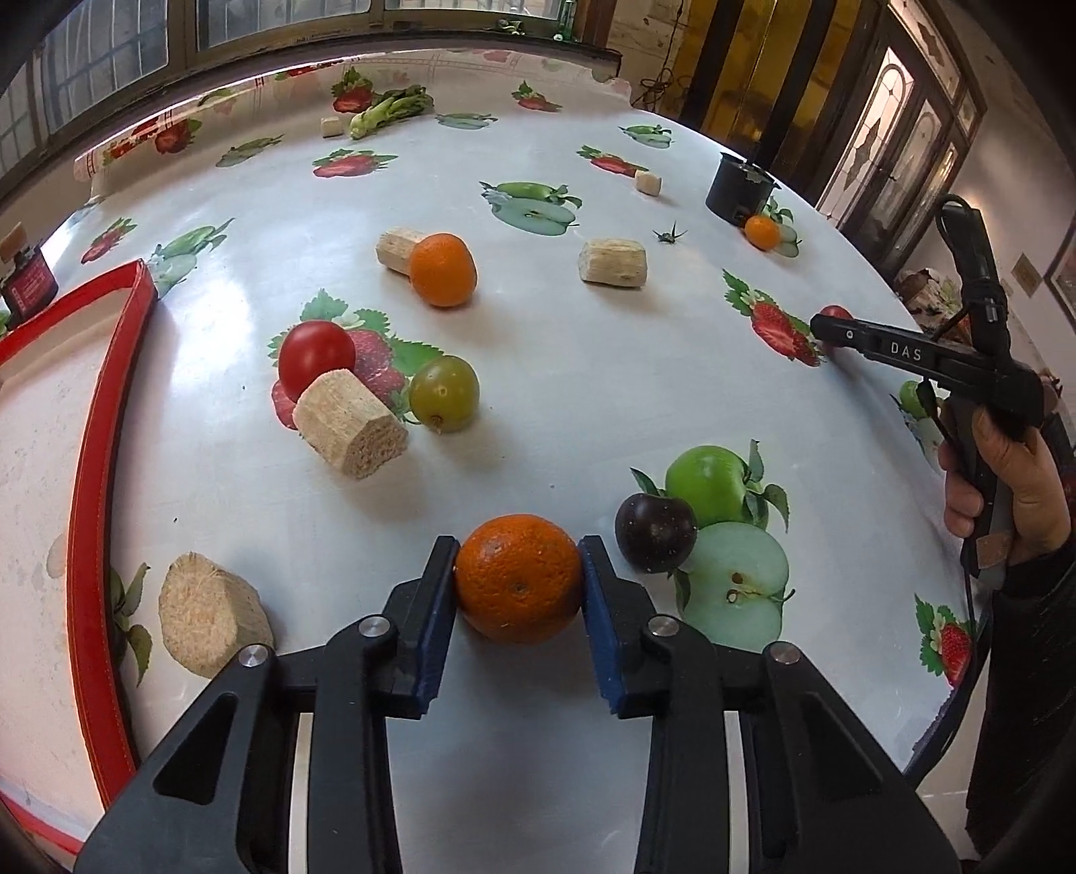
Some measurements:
(1) To pan the camera from the red tomato at (315,350) toward the dark plum, which way should it turn, left or right?
Solution: right
(2) If someone who confuses left with right were asked to point at the object on the right here, which would they point at, the red tomato at (315,350) or the dark plum?
Solution: the red tomato
(3) Turn the image a quarter turn counterclockwise. Which of the green grape-like fruit at (444,392) or the dark plum would then be further left?
Solution: the green grape-like fruit
